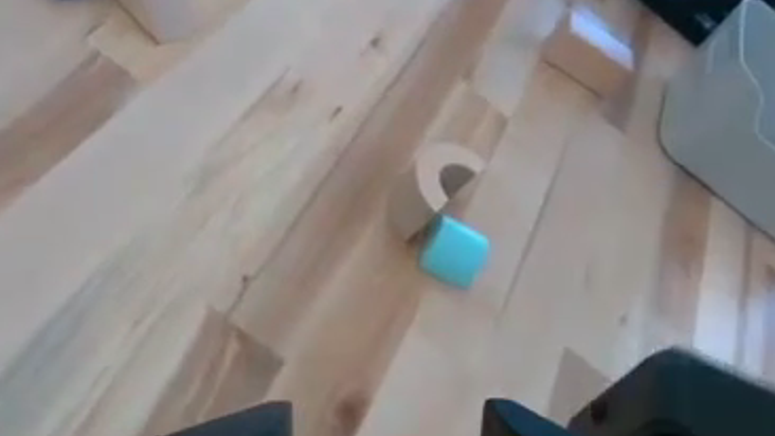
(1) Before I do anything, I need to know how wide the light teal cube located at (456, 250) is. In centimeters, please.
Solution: 3.4cm
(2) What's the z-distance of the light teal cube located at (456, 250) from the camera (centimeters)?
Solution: 36.3cm
